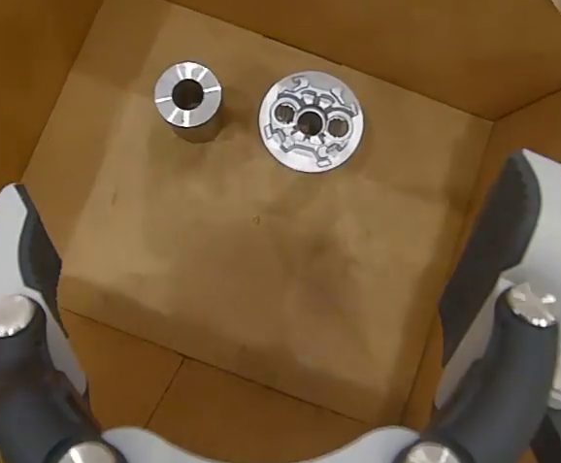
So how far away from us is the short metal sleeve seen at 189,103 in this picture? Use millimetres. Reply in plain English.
The camera sees the short metal sleeve seen at 189,103 at a depth of 278 millimetres.
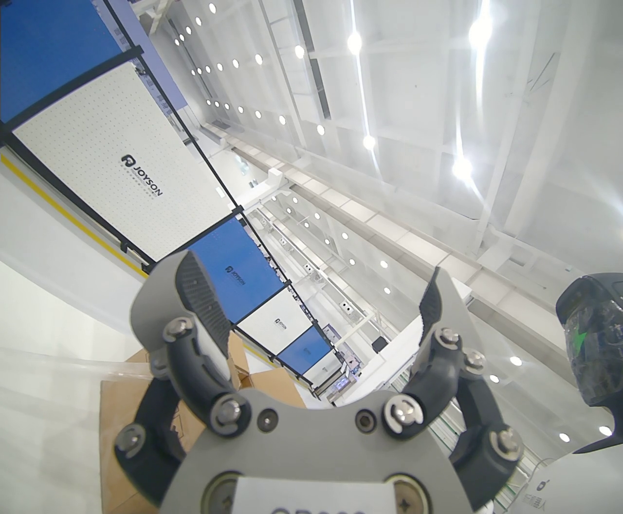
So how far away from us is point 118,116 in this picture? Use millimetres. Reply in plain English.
The camera sees point 118,116 at a depth of 1638 millimetres.
